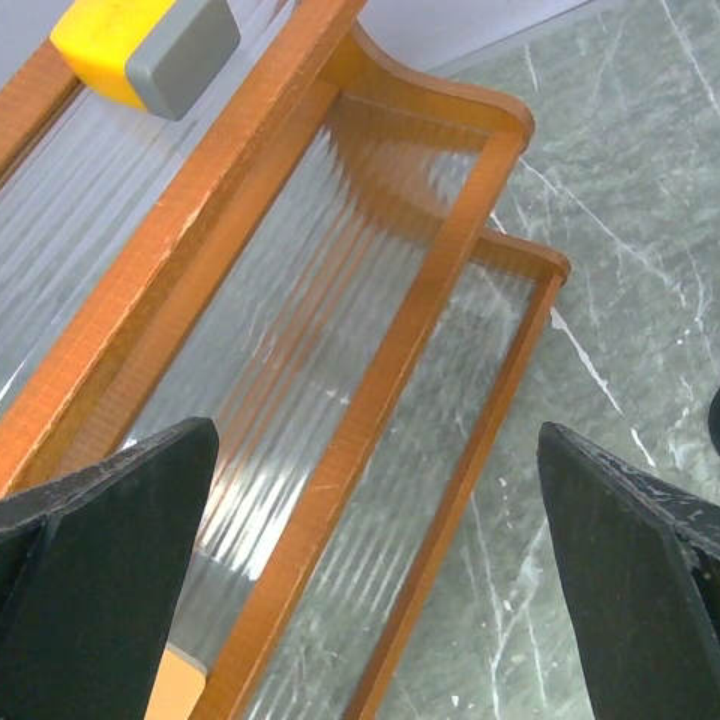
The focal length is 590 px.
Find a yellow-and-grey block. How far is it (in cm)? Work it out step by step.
Pixel: (150, 56)
Opposite edges: (66, 60), (225, 60)
Apparent size = 225 - 66 = 159 px
Physical size ≈ 5.1 cm
Depth = focal length * physical size / apparent size = 590 * 5.1 / 159 = 18.9 cm
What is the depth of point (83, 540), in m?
0.093
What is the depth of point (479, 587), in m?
0.398
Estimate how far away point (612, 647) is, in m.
0.104
